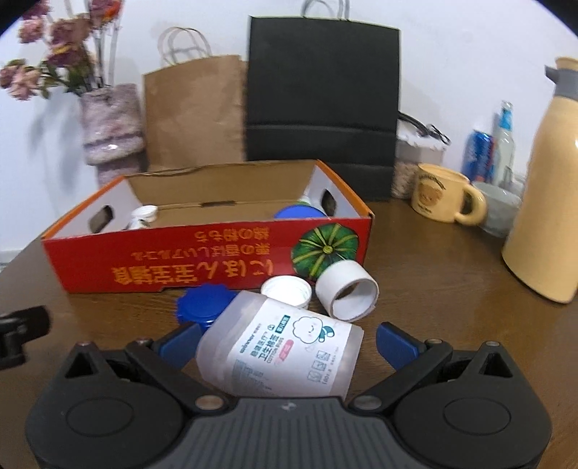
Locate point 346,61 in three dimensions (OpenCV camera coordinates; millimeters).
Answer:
(92, -324, 340)

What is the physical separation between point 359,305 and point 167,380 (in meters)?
0.180

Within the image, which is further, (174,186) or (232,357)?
(174,186)

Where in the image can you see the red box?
(202, 258)

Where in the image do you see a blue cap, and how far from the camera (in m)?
[202,301], 0.208 m

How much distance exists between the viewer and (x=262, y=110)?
385 mm

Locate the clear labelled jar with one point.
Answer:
(278, 348)

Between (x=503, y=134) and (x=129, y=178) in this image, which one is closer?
(x=129, y=178)

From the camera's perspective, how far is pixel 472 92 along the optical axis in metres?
0.437

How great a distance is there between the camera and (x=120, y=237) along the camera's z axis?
0.199 metres

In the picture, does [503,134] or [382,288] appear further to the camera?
[503,134]

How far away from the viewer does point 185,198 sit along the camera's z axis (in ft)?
1.374

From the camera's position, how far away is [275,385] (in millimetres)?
125

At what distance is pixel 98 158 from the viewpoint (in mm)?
382

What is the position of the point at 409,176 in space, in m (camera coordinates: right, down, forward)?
(0.227, -0.159, 0.454)

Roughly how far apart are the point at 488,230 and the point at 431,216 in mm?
114

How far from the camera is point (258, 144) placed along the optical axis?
1.355 ft

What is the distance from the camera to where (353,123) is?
398 mm

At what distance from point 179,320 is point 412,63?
0.630m

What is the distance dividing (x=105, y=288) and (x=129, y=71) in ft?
1.645
